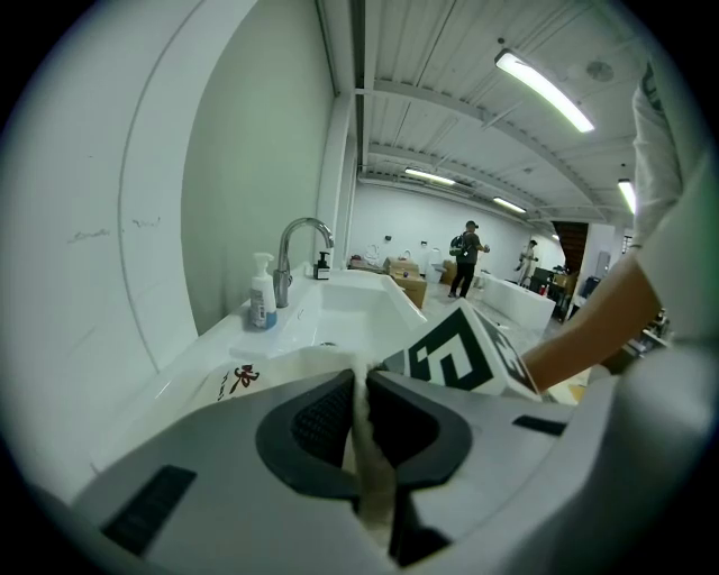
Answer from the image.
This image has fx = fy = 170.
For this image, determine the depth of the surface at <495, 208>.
about 4.038 meters
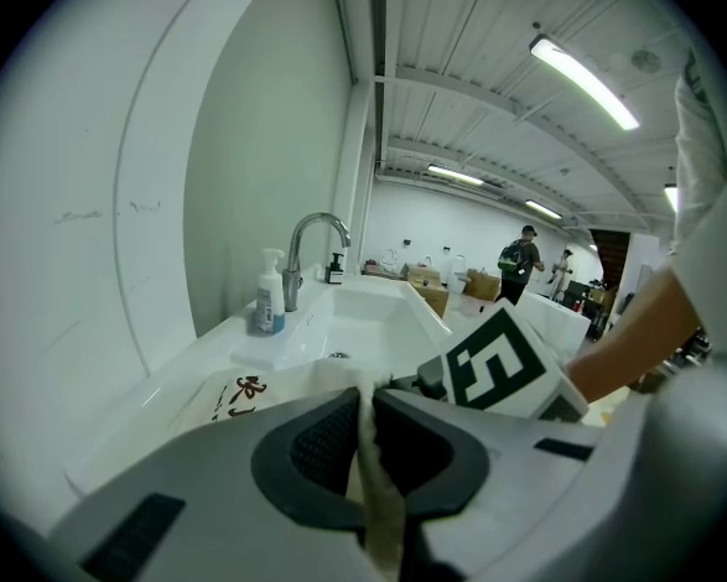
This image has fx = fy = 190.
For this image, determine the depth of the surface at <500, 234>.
about 4.269 meters
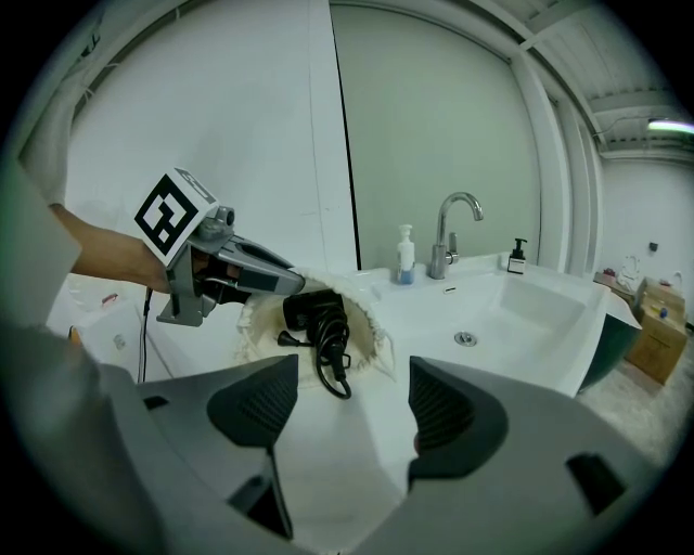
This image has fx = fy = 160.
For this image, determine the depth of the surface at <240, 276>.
about 0.146 meters
